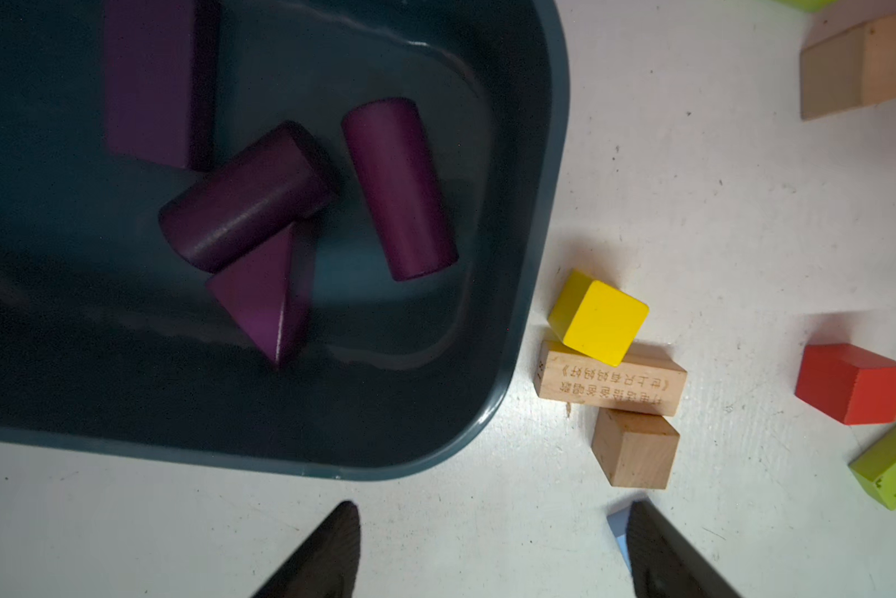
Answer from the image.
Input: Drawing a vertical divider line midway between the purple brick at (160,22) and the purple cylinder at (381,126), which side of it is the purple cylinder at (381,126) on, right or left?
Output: right
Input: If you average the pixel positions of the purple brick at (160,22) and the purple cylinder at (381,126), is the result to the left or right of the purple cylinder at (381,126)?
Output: left
